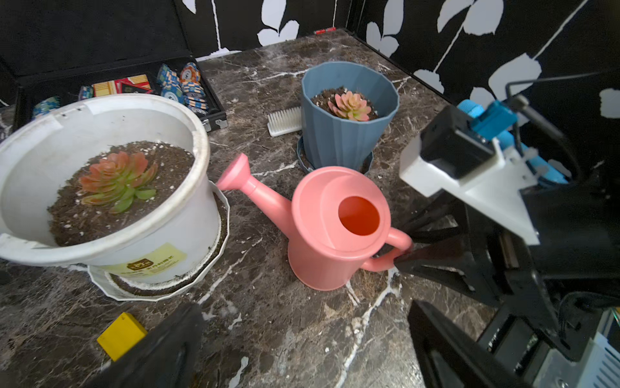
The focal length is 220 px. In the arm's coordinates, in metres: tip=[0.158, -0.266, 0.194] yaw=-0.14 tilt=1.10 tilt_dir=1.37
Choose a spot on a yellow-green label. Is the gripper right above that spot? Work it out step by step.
Yellow-green label: at (166, 256)
Going straight down, the gripper lands at: (286, 339)
Offset right in the picture ≈ -0.123 m
Offset up in the picture ≈ 0.060 m
Picture right, in the arm's axes = (cos(yaw), sin(yaw)) = (cos(-0.14), sin(-0.14)) = (0.990, -0.140)
Picture up, in the arm's axes = (-sin(yaw), cos(yaw)) = (0.140, 0.990)
Move = offset right · picture right + offset up · picture up = -0.123 · (0.990, -0.140) + 0.060 · (0.140, 0.990) = (-0.113, 0.077) m
Target = tip + move = (0.158, -0.266) + (-0.113, 0.077) = (0.045, -0.189) m
Distance to move = √((-0.113)² + 0.077²) = 0.137 m
Lined up (within 0.02 m)? 0.137 ≥ 0.02, so no
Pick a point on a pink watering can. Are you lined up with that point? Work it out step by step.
Pink watering can: at (334, 220)
Going straight down, the gripper lands at: (286, 339)
Offset right in the picture ≈ 0.035 m
Offset up in the picture ≈ 0.078 m
Picture right, in the arm's axes = (cos(yaw), sin(yaw)) = (cos(-0.14), sin(-0.14)) = (0.990, -0.140)
Picture up, in the arm's axes = (-sin(yaw), cos(yaw)) = (0.140, 0.990)
Move = offset right · picture right + offset up · picture up = 0.035 · (0.990, -0.140) + 0.078 · (0.140, 0.990) = (0.046, 0.072) m
Target = tip + move = (0.158, -0.266) + (0.046, 0.072) = (0.204, -0.194) m
Distance to move = √(0.046² + 0.072²) = 0.085 m
Lined up (within 0.02 m)? 0.085 ≥ 0.02, so no
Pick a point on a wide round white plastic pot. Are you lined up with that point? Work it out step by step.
Wide round white plastic pot: at (48, 150)
Going straight down, the gripper lands at: (286, 339)
Offset right in the picture ≈ -0.234 m
Offset up in the picture ≈ 0.133 m
Picture right, in the arm's axes = (cos(yaw), sin(yaw)) = (cos(-0.14), sin(-0.14)) = (0.990, -0.140)
Picture up, in the arm's axes = (-sin(yaw), cos(yaw)) = (0.140, 0.990)
Move = offset right · picture right + offset up · picture up = -0.234 · (0.990, -0.140) + 0.133 · (0.140, 0.990) = (-0.213, 0.164) m
Target = tip + move = (0.158, -0.266) + (-0.213, 0.164) = (-0.055, -0.102) m
Distance to move = √((-0.213)² + 0.164²) = 0.269 m
Lined up (within 0.02 m)? 0.269 ≥ 0.02, so no
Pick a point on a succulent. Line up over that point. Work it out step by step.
Succulent: at (117, 179)
Going straight down, the gripper lands at: (286, 339)
Offset right in the picture ≈ -0.169 m
Offset up in the picture ≈ 0.112 m
Picture right, in the arm's axes = (cos(yaw), sin(yaw)) = (cos(-0.14), sin(-0.14)) = (0.990, -0.140)
Picture up, in the arm's axes = (-sin(yaw), cos(yaw)) = (0.140, 0.990)
Move = offset right · picture right + offset up · picture up = -0.169 · (0.990, -0.140) + 0.112 · (0.140, 0.990) = (-0.152, 0.135) m
Target = tip + move = (0.158, -0.266) + (-0.152, 0.135) = (0.006, -0.131) m
Distance to move = √((-0.152)² + 0.135²) = 0.203 m
Lined up before the move (within 0.02 m)? 0.203 ≥ 0.02, so no
